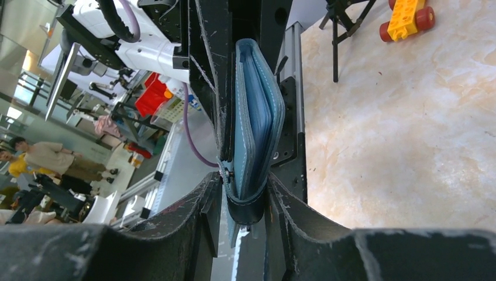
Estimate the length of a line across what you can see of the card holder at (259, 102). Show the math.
Actual span ≈ 8.2 cm
Edges: (241, 224), (263, 56)
Apparent span = √((263 - 241)² + (224 - 56)²) = 169 px
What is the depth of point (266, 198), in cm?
12.2
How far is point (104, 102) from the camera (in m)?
2.829
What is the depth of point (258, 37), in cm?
14.4
